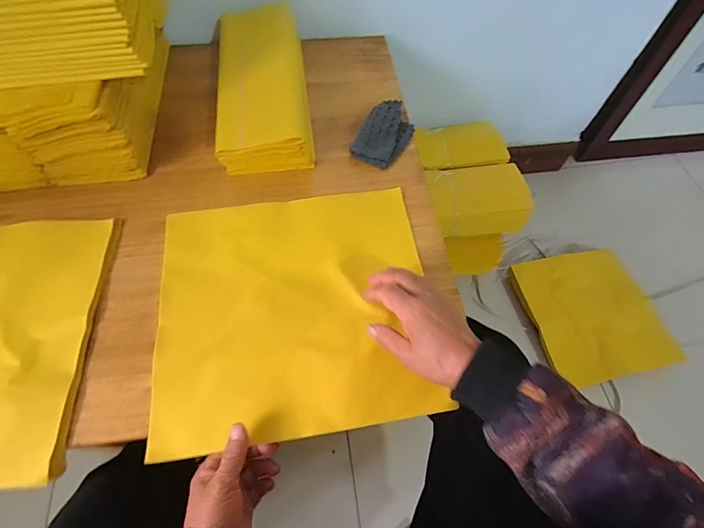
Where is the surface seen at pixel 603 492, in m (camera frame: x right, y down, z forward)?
(0.180, 0.164, 0.267)

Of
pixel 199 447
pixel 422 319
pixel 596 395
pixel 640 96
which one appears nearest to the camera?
pixel 422 319

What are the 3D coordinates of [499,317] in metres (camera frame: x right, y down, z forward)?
(0.366, 0.133, 0.922)

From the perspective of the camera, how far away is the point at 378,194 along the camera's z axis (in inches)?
20.48

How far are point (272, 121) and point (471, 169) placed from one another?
457 millimetres

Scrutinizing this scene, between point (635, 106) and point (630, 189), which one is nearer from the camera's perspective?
point (635, 106)

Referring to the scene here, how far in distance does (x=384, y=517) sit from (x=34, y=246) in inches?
29.26

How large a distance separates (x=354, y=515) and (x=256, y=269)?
0.566 m

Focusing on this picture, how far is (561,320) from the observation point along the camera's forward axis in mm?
884

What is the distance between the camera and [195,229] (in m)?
0.489

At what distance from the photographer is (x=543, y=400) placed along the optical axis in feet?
0.935

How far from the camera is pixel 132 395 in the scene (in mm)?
390

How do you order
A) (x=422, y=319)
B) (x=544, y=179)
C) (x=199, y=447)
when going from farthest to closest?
(x=544, y=179) > (x=199, y=447) > (x=422, y=319)

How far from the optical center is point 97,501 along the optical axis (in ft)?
1.265

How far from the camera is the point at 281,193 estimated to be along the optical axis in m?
0.537

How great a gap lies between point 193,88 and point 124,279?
1.173ft

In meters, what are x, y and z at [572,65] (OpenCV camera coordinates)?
(0.577, -0.519, 0.973)

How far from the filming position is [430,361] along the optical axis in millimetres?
331

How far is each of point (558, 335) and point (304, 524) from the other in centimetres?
68.3

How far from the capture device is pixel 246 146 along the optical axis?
48.8 cm

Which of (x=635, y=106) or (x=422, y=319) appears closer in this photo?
(x=422, y=319)

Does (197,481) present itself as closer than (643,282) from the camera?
Yes

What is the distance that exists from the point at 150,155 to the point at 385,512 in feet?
2.528
